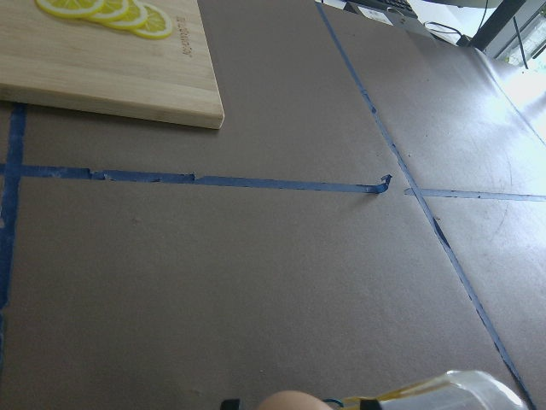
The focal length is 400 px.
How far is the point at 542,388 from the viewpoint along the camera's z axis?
365 millimetres

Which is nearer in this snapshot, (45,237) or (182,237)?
(45,237)

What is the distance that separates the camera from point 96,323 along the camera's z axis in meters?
0.241

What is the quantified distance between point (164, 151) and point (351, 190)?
19.5 centimetres

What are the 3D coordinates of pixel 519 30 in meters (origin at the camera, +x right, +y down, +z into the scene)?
(0.619, -0.444, 0.990)

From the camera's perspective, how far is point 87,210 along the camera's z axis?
0.281m

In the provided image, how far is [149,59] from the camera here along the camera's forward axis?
0.381 m

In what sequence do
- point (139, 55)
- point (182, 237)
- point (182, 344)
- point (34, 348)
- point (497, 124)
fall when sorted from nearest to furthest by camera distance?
point (34, 348)
point (182, 344)
point (182, 237)
point (139, 55)
point (497, 124)

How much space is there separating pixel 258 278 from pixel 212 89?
198 mm

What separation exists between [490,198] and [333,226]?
0.282 metres

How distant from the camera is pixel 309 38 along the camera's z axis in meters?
0.582

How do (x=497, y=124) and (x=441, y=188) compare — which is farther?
(x=497, y=124)

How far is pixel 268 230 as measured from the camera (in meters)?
0.340

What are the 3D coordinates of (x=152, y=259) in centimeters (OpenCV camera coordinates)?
(-8.6, 3.7, 28.1)

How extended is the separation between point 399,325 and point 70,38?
1.254 ft

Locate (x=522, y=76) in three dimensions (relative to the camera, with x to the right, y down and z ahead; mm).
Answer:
(587, -308, 931)

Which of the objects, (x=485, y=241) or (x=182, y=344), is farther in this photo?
(x=485, y=241)

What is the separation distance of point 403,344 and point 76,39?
1.278ft

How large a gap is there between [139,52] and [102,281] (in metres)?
0.233

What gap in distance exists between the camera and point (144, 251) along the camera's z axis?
0.923ft

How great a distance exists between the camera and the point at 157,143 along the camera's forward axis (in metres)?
0.344

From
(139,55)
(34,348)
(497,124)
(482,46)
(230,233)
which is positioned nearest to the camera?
(34,348)

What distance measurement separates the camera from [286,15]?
23.38 inches
